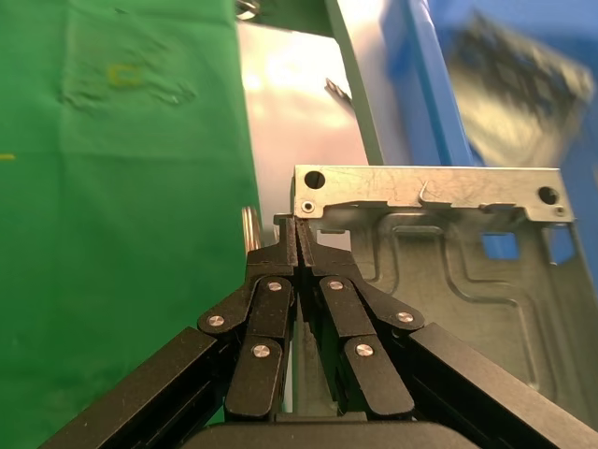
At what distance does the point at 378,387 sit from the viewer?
0.258ft

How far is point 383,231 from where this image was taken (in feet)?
0.561

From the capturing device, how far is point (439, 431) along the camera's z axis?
0.211 feet

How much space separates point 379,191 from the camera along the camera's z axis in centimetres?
16.5

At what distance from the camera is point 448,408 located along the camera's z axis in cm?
8.8

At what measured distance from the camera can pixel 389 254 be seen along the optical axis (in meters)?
0.169

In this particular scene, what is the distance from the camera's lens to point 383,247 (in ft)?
0.555

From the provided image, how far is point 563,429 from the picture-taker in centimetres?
7.0

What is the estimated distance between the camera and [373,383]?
3.13 inches
